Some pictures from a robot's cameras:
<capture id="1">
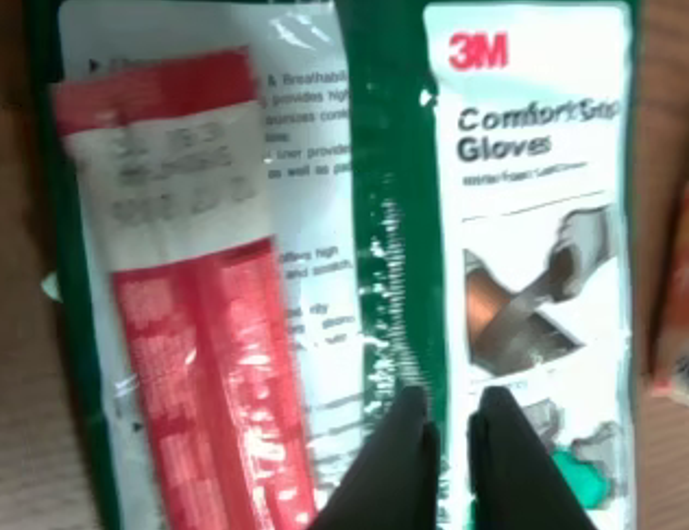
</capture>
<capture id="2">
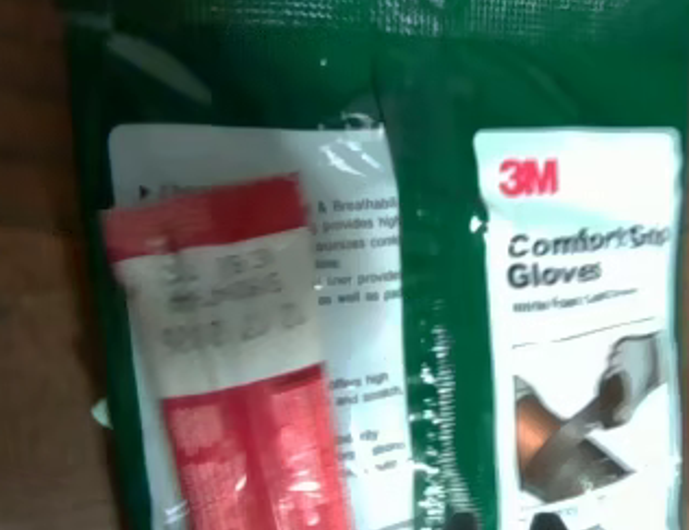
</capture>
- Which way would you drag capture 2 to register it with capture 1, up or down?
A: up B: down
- A
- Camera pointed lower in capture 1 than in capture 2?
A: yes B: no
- A
